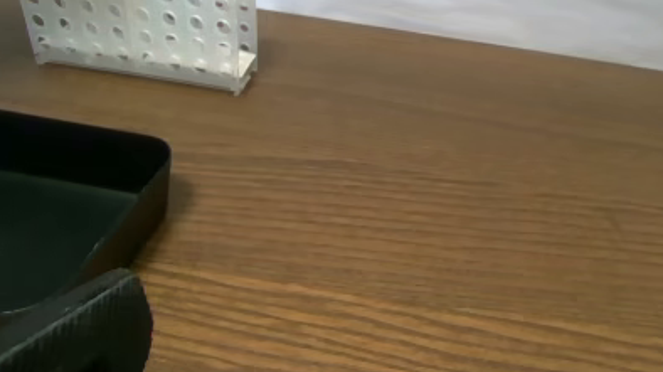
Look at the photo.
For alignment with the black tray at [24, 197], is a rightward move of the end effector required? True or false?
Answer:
False.
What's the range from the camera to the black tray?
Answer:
About 33.4 cm from the camera.
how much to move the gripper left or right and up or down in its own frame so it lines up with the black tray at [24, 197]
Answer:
Go 24.1 cm left and 11.7 cm down.
